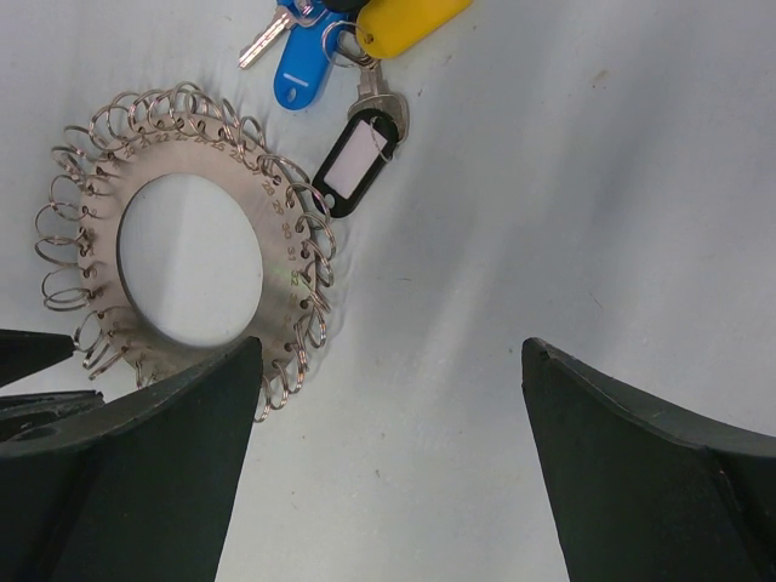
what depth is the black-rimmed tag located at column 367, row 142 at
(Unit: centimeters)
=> Roughly 19 centimeters.
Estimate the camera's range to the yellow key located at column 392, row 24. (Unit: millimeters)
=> Roughly 174 millimeters.
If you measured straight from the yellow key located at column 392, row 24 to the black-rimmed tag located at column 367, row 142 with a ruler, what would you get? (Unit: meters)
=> Roughly 0.04 meters.
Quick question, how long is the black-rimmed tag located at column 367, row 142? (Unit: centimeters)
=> Roughly 4 centimeters.
